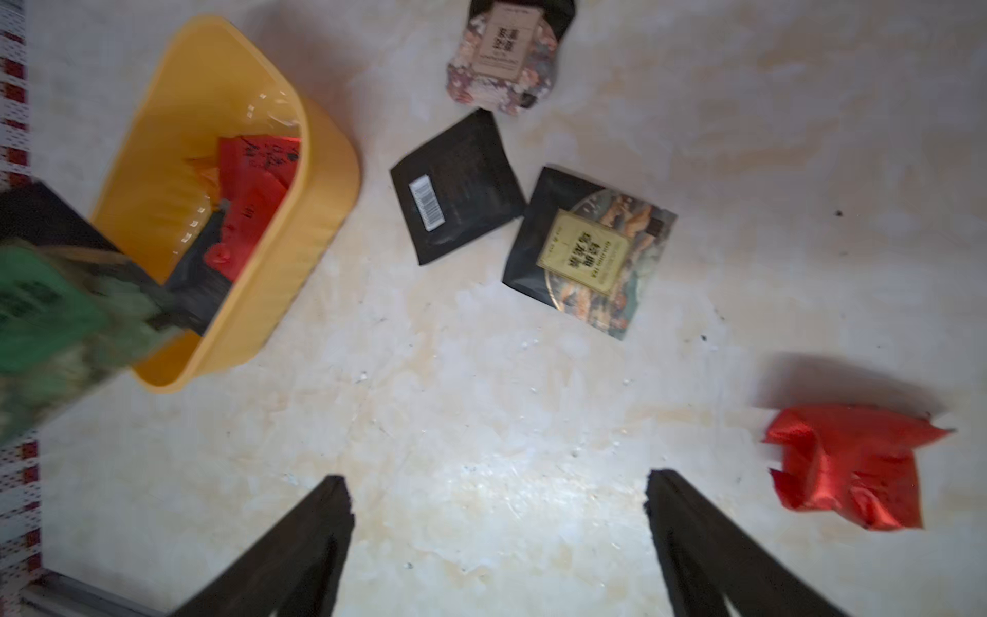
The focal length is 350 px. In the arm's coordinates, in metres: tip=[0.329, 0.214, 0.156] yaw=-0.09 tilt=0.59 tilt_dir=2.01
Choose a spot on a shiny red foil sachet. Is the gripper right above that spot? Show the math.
Shiny red foil sachet: pixel (848, 472)
Going straight down, the gripper lands at: (566, 394)
Error right in the image ~ 0.130 m
Error up in the image ~ -0.015 m
Image right, in the arm's axes = (cos(yaw), sin(yaw)) = (cos(-0.09), sin(-0.09)) = (0.996, -0.090)
Image up, in the arm's axes = (-sin(yaw), cos(yaw)) = (0.090, 0.996)
Move = error right * image right + error up * image up = 0.130 * (0.996, -0.090) + (-0.015) * (0.090, 0.996) = (0.128, -0.027) m
Goal = tip + move = (0.329, 0.214) + (0.128, -0.027) = (0.457, 0.187) m
Length of the move = sqrt(0.128**2 + (-0.027)**2) = 0.131 m
Lined up (within 0.02 m)? 0.131 >= 0.02, so no
